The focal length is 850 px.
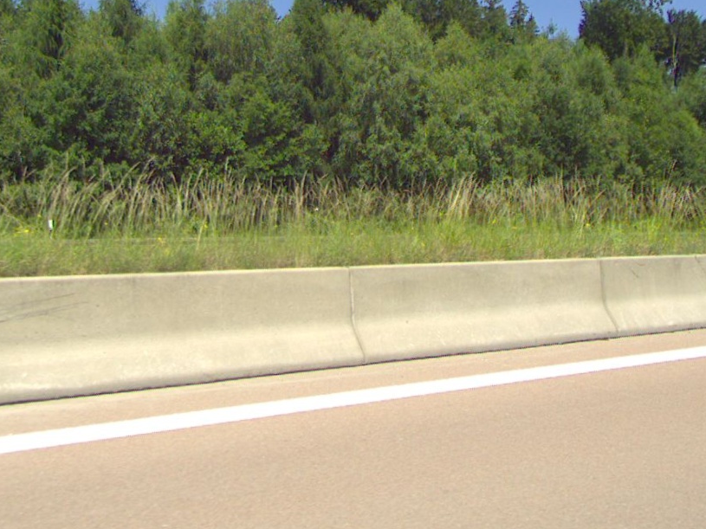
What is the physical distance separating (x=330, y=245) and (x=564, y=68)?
53.9 metres

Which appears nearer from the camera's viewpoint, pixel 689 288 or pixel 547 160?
pixel 689 288

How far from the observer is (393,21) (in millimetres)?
54667

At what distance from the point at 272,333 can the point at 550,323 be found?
3.40m

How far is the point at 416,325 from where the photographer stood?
8225 millimetres

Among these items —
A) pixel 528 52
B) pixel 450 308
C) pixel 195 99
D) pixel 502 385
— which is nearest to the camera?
pixel 502 385

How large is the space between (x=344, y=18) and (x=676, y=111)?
90.0 feet

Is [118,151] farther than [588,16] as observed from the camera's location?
No

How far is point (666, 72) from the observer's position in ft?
270

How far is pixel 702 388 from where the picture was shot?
718 centimetres

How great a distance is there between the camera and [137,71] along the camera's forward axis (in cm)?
3983

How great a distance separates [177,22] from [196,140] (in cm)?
890

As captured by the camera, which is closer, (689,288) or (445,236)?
(445,236)

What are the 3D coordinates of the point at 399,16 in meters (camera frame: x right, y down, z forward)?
(2.96, -15.36, 54.80)

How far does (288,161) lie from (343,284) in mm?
36761

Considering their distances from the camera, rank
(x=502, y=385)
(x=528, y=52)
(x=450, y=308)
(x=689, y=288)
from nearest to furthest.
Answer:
(x=502, y=385) < (x=450, y=308) < (x=689, y=288) < (x=528, y=52)

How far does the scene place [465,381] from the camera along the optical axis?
22.7 feet

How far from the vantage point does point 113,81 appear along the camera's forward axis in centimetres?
3796

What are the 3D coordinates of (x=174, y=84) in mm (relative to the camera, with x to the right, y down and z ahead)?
(-8482, -8246, 39518)

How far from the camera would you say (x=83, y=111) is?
120 ft

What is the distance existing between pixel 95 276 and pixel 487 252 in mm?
4436

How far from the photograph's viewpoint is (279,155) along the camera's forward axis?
44.1 m

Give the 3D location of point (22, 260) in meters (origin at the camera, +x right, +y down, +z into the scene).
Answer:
(-2.46, -0.01, 6.11)
